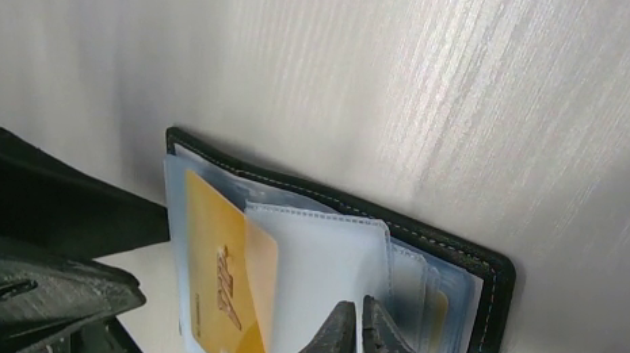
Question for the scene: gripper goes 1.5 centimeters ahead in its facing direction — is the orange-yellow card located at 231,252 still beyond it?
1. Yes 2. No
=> 1. Yes
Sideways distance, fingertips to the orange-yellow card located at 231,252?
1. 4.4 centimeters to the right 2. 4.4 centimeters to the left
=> 2. 4.4 centimeters to the left
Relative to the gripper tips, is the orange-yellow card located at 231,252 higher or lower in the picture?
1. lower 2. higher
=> 2. higher
